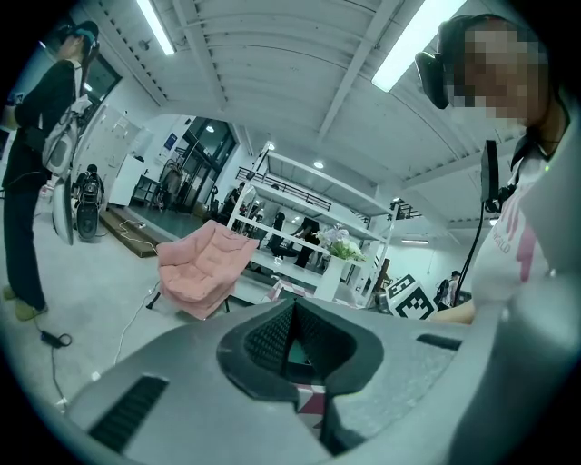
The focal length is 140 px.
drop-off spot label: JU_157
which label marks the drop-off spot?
JU_157
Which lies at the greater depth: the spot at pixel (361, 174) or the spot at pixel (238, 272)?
Between the spot at pixel (361, 174) and the spot at pixel (238, 272), the more distant from the lens is the spot at pixel (361, 174).
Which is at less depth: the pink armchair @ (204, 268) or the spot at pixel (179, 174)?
Comparing the pink armchair @ (204, 268) and the spot at pixel (179, 174), the smaller distance from the camera belongs to the pink armchair @ (204, 268).
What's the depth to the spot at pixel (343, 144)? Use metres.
The spot at pixel (343, 144) sits 2.21 metres from the camera.
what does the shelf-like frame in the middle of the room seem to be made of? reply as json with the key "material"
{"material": "metal"}
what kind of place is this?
a large indoor room, like a workshop or lab
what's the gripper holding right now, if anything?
nothing clearly visible
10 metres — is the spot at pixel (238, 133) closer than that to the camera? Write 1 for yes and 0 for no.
1
